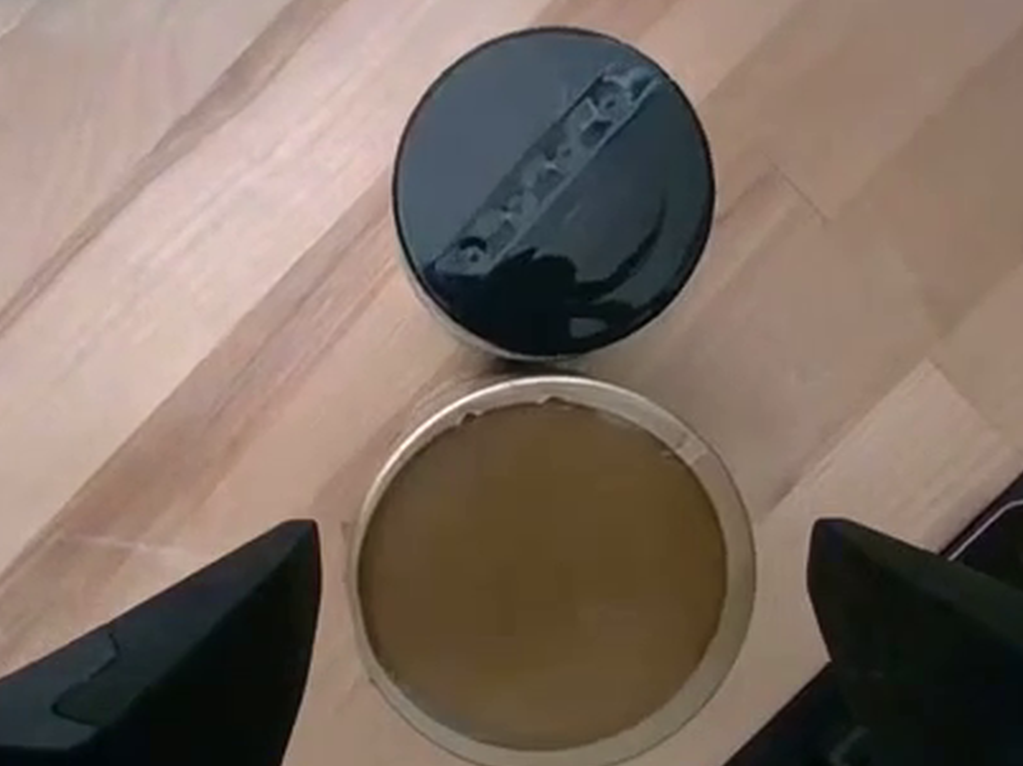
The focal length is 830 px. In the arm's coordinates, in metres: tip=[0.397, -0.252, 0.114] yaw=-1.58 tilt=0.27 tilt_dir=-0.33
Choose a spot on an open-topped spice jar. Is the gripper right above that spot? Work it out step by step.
Open-topped spice jar: at (550, 571)
Where the gripper would land: (545, 542)
Offset right in the image ≈ 0.000 m
Offset up in the image ≈ -0.004 m
Image right, in the arm's axes = (cos(yaw), sin(yaw)) = (cos(-1.58), sin(-1.58)) = (-0.009, -1.000)
Image up, in the arm's axes = (-sin(yaw), cos(yaw)) = (1.000, -0.009)
Move = offset right × image right + offset up × image up = 0.000 × (-0.009, -1.000) + (-0.004) × (1.000, -0.009) = (-0.004, 0.000) m
Goal = tip + move = (0.397, -0.252) + (-0.004, 0.000) = (0.393, -0.252) m
Distance to move = √((-0.004)² + 0.000²) = 0.004 m
Lined up (within 0.02 m)? 0.004 < 0.02, so yes
